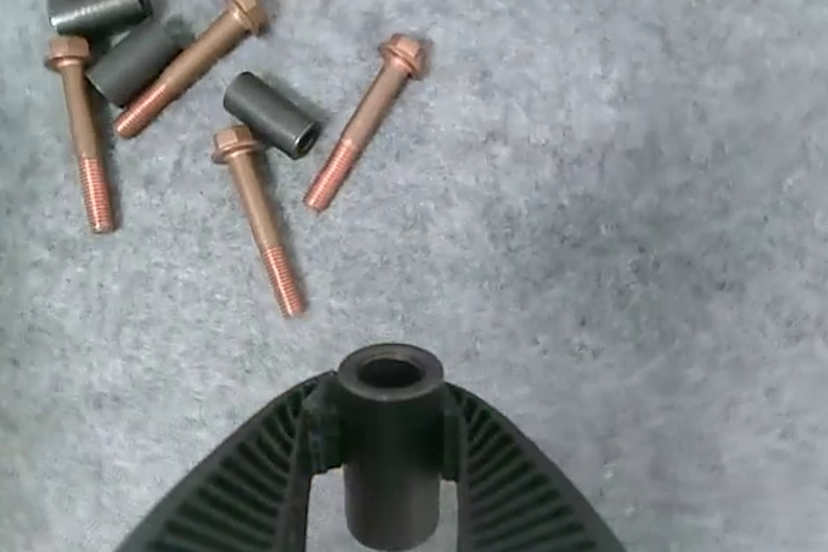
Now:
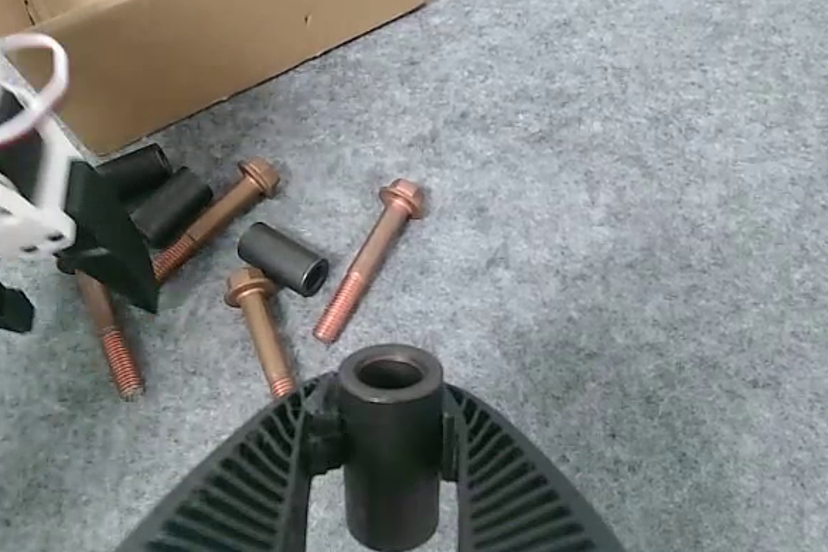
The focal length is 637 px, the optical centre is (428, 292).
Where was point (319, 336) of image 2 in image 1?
[309, 204]
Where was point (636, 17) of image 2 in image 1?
out of view
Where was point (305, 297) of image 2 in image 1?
[295, 160]
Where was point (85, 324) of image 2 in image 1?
[65, 168]
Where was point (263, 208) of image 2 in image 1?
[249, 48]
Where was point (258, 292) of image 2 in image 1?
[246, 153]
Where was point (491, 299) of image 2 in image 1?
[486, 177]
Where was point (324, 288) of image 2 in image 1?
[315, 148]
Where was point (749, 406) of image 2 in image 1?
[712, 307]
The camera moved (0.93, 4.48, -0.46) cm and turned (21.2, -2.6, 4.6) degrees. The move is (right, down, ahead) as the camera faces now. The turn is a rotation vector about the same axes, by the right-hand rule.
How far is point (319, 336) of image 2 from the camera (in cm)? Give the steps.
Same point in image 1: (309, 204)
Lens distortion: small
Without the rotation = (309, 204) rotated by (-21.2, 2.6, -4.6) degrees = (340, 451)
Parallax in y = 451 - 336 = 115 px
Pixels from centre = 451 - 292 = 159 px
Depth = (focal length * move down - pixels from centre * move ahead) / parallax = (637 * 4.48 - 159 * (-0.46)) / 115 = (2853.76 - (-73.14)) / 115 = 2926.9 / 115 = 25.5 cm
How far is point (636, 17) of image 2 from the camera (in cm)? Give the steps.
Same point in image 1: out of view, so can't triangulate
Depth by eye ≈ 32.3 cm
